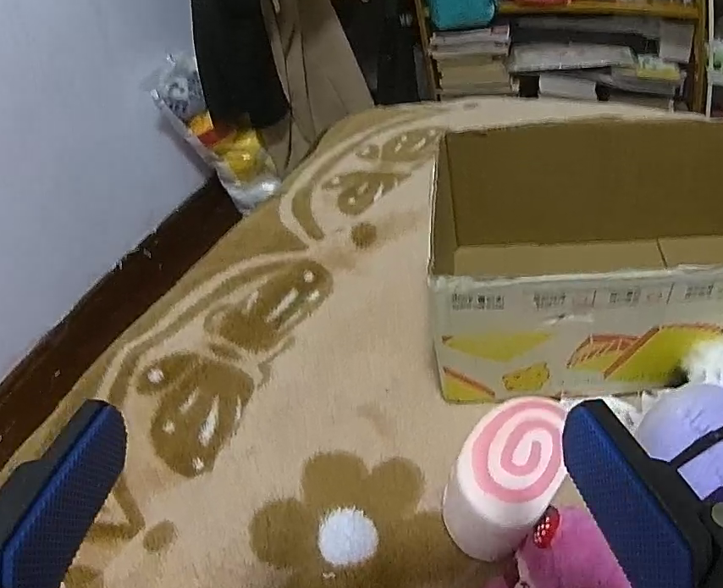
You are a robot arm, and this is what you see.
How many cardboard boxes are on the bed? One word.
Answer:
One
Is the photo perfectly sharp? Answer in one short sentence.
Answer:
No, the photo is somewhat soft and grainy.
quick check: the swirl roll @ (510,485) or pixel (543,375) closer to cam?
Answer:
swirl roll @ (510,485)
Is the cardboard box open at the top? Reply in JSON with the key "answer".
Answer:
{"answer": "yes"}
